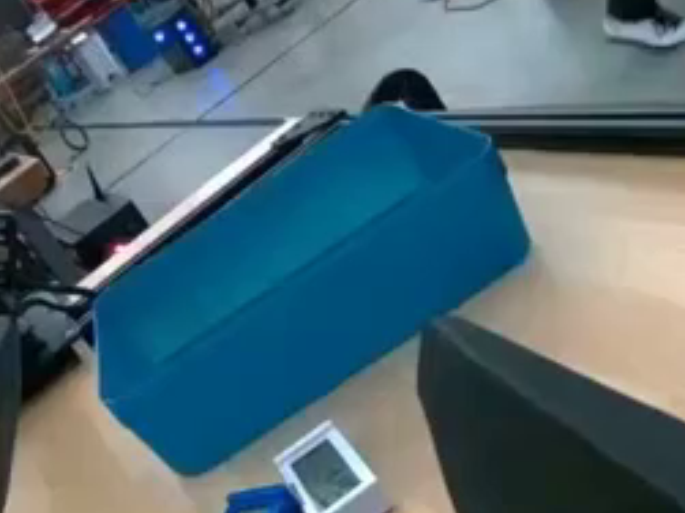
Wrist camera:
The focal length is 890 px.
Judging by eye, the spot at pixel (339, 17) is 526.0 centimeters from the camera.
The range from the camera to the spot at pixel (372, 500) is 39.6 centimeters.
For the spot at pixel (418, 156) versus the spot at pixel (159, 397), closer to the camera is the spot at pixel (159, 397).
The z-distance from the camera to the spot at pixel (132, 282) is 62.0 centimeters.
